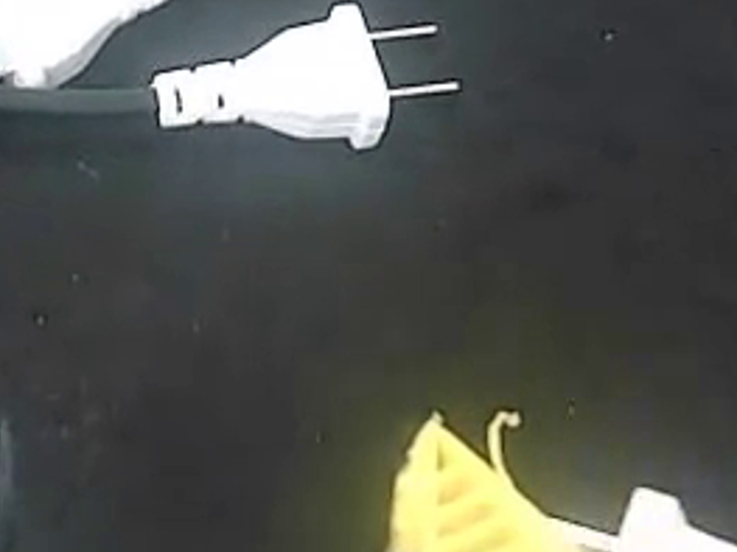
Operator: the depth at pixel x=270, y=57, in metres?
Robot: 0.219 metres
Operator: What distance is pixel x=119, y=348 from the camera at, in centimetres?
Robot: 20.0 centimetres
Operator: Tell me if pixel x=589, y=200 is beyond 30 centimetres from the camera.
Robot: no
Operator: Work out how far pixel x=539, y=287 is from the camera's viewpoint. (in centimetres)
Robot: 22.2 centimetres
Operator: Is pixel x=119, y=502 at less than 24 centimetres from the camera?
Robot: yes
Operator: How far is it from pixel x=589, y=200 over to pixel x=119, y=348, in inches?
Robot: 3.4 inches
